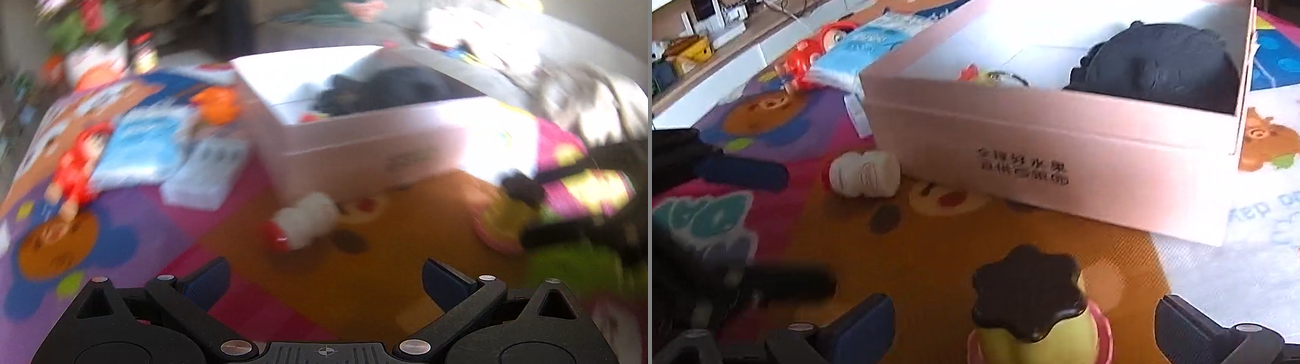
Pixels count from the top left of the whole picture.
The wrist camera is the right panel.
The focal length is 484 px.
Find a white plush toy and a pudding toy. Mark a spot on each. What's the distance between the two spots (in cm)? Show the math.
White plush toy: pixel (864, 173), depth ≈ 25.8 cm
Pudding toy: pixel (1036, 339), depth ≈ 13.8 cm
Gap across the image ≈ 10.6 cm
Depth gap = 25.8 - 13.8 = 12.0 cm
Total distance = √(gap across the image² + depth gap²) = √(10.6² + 12.0²) = 16.0 cm
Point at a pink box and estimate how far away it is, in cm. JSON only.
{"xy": [1049, 144], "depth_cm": 21.4}
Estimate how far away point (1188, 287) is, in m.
0.192
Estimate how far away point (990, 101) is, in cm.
21.6
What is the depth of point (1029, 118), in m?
0.211
